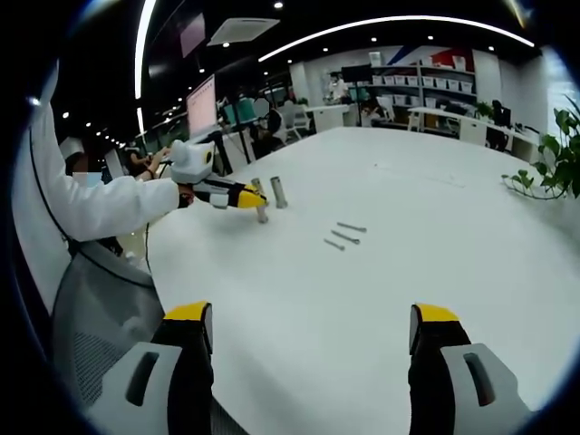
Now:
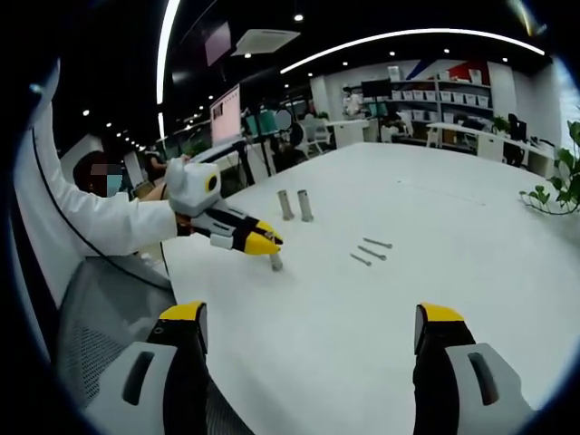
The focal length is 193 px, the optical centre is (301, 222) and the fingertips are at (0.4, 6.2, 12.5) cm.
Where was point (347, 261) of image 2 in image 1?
[321, 246]
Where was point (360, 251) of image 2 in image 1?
[333, 236]
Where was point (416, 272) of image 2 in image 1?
[392, 256]
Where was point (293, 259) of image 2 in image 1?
[270, 245]
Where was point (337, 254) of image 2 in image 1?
[312, 239]
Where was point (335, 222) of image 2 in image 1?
[310, 207]
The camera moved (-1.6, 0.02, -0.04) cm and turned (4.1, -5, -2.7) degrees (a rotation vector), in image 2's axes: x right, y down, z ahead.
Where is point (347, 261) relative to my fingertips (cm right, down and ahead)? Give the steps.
Same point in image 1: (321, 246)
Lens distortion: too large to triangulate
Depth by eye ≈ 28.0 cm
Right of the camera ≈ 6.9 cm
Down from the camera ≈ 5.8 cm
From the fingertips = (right, down, depth) - fingertips = (6.9, 5.8, 28.0) - (0.4, 6.2, 12.5) = (6.5, -0.4, 15.5) cm
Between the fingers? no
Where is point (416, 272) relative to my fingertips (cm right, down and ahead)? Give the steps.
Same point in image 1: (392, 256)
Lens distortion: too large to triangulate
Depth by eye ≈ 22.6 cm
Right of the camera ≈ 15.9 cm
Down from the camera ≈ 6.9 cm
From the fingertips = (right, down, depth) - fingertips = (15.9, 6.9, 22.6) - (0.4, 6.2, 12.5) = (15.5, 0.7, 10.1) cm
Between the fingers? no
